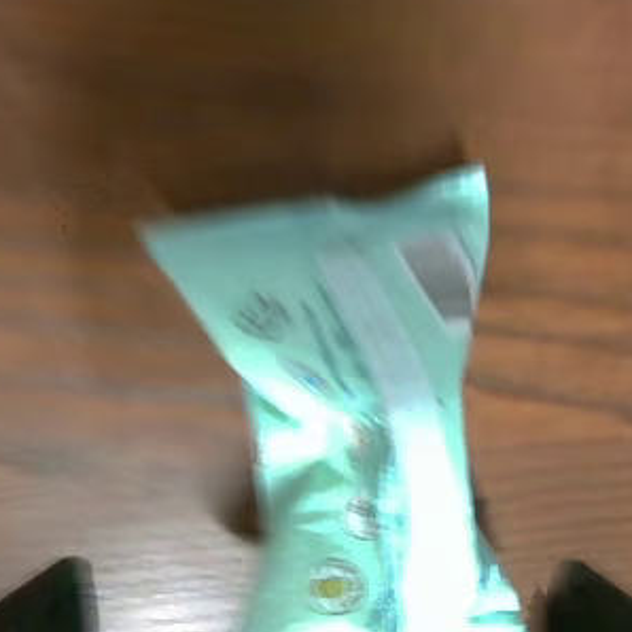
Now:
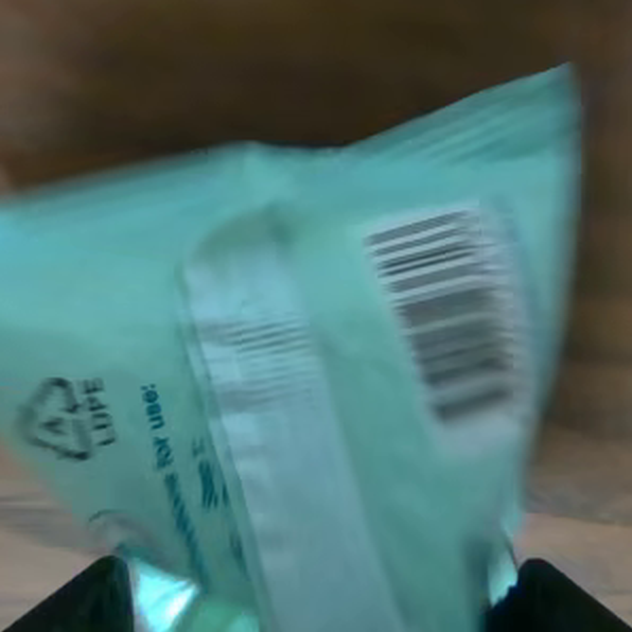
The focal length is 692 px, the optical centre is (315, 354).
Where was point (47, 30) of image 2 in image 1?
out of view
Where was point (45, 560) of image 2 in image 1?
out of view
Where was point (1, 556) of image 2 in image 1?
out of view
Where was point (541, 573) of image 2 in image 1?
on the gripper
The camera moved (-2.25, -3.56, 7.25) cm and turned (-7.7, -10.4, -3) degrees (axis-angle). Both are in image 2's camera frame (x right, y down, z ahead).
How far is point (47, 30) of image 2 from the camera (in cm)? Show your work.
In image 1: out of view, so can't triangulate
Depth by eye: about 9.2 cm
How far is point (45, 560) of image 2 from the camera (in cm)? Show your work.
In image 1: out of view, so can't triangulate
Depth by eye: about 11.3 cm
